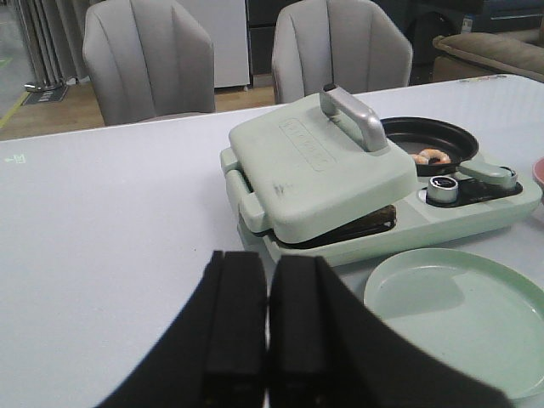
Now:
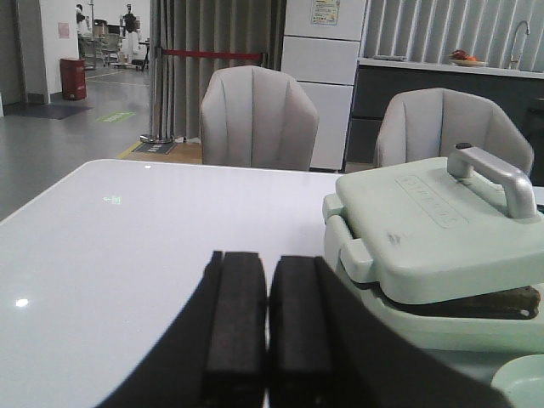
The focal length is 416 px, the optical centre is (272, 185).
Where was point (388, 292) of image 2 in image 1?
[280, 237]
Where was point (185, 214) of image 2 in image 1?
[93, 189]
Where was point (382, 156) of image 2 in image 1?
[278, 77]
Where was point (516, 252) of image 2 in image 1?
[371, 183]
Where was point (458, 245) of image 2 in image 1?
[328, 185]
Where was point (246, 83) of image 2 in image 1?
[126, 17]
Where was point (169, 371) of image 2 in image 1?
on the gripper
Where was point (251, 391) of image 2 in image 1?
on the gripper
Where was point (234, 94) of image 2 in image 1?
[116, 31]
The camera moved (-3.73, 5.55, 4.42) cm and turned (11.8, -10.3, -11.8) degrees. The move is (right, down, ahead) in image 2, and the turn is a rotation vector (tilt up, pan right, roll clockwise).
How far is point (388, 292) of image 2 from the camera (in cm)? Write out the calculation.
In image 1: (280, 237)
Lens distortion: small
Corrected for the turn = (280, 237) rotated by (-11.8, 10.3, 11.8) degrees = (337, 338)
Parallax in x = 337 - 388 = -51 px
Pixels from centre = 337 - 272 = 65 px
Depth = (focal length * move right - pixels from centre * move ahead) / parallax = (416 * (-3.73) - 65 * 4.42) / (-51) = (-1551.68 - 287.3) / (-51) = -1838.98 / (-51) = 36.1 cm
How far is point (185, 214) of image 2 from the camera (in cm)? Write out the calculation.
In image 1: (93, 189)
Lens distortion: small
Corrected for the turn = (93, 189) rotated by (-11.8, 10.3, 11.8) degrees = (168, 245)
Parallax in y = 245 - 214 = 31 px
Pixels from centre = 245 - 185 = 60 px
Depth = (focal length * move down - pixels from centre * move ahead) / parallax = (416 * 5.55 - 60 * 4.42) / 31 = (2308.8 - 265.2) / 31 = 2043.6 / 31 = 65.9 cm
